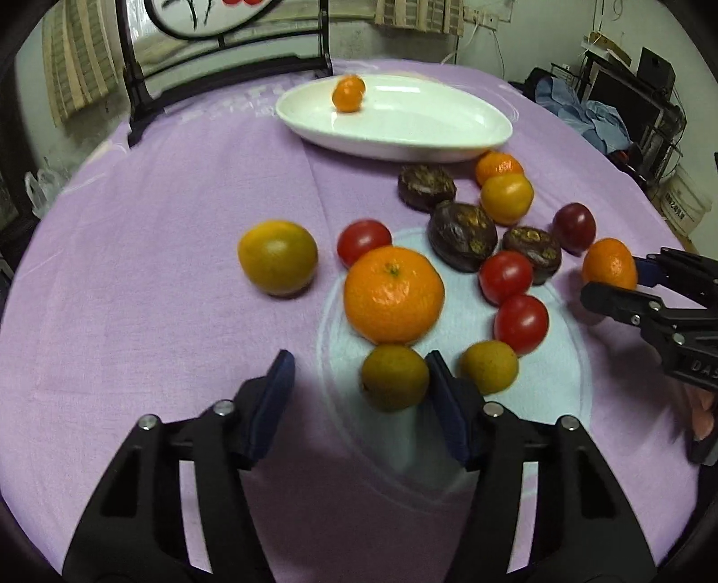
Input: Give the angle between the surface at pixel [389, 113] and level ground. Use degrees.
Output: 1°
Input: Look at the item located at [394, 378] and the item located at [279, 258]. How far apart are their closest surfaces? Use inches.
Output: 1.9 inches
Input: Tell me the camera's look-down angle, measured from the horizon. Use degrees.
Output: 58°
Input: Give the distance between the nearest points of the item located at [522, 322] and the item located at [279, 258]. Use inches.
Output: 3.6 inches
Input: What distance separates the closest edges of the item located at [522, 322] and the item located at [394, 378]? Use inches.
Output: 1.6 inches
